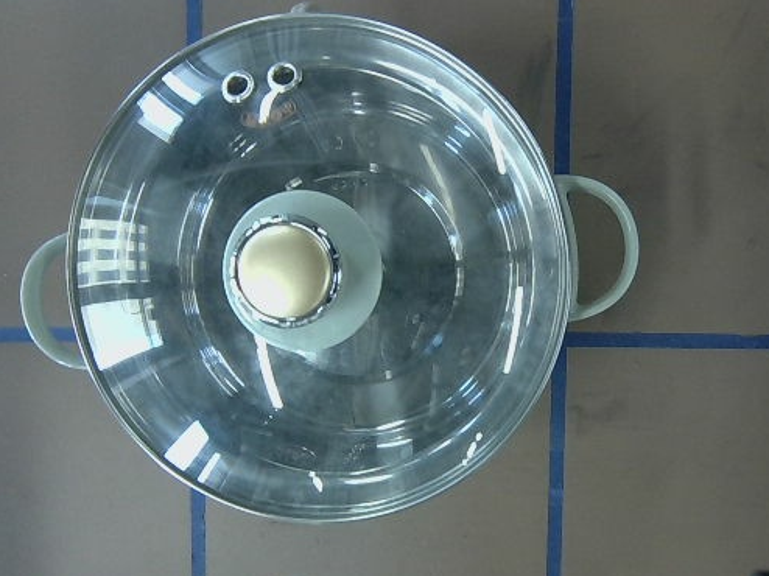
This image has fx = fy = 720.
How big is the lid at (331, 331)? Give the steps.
Actual span ≈ 24.0 cm
Endpoints: (265, 20), (371, 514)
Apparent span = √((371 - 265)² + (514 - 20)²) = 505 px
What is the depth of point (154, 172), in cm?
35.9
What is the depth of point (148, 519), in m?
0.493
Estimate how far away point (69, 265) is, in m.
0.343
